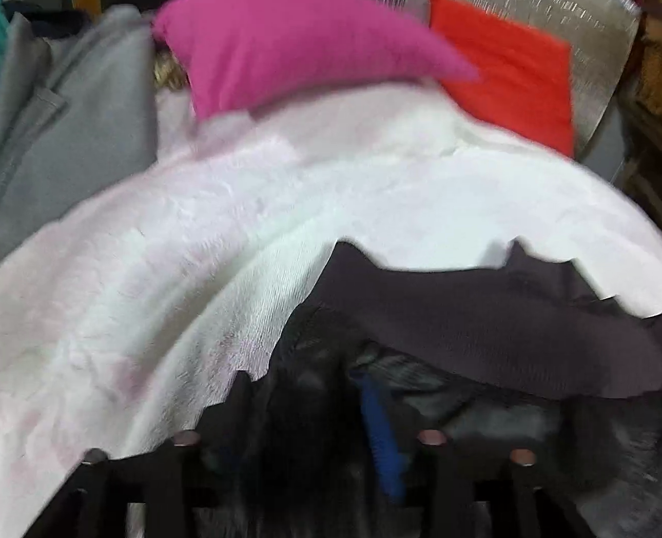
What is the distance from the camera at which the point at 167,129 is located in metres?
0.350

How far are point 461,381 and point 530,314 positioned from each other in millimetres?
92

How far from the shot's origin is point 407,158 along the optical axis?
0.375 metres

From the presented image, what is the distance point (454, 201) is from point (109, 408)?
1.169 ft

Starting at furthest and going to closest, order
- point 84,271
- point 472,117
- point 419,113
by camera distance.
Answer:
point 472,117, point 419,113, point 84,271

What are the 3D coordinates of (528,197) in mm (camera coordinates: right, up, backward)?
(266, 101, -358)

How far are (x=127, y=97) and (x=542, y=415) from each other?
19.09 inches

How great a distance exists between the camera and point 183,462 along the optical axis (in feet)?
0.198

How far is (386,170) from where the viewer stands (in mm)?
345

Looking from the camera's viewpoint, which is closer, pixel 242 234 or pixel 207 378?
pixel 207 378

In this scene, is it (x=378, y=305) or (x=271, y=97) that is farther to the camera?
(x=271, y=97)

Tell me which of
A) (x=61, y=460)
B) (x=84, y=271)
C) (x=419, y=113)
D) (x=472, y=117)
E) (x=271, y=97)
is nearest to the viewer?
(x=61, y=460)

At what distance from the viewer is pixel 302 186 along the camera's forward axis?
298 mm

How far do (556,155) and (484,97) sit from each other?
7.27 inches

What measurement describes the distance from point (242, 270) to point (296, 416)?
125mm

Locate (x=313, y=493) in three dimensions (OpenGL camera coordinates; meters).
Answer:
(-0.005, -0.083, -0.096)

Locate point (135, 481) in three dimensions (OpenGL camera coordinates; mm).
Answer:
(-49, -53, -55)

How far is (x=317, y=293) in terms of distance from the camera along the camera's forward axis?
0.593ft

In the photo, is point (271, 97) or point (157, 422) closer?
point (157, 422)

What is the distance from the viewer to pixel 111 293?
0.651ft

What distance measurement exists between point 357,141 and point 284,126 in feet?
0.298

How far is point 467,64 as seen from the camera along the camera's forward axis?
0.350m

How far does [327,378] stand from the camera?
13.5 centimetres
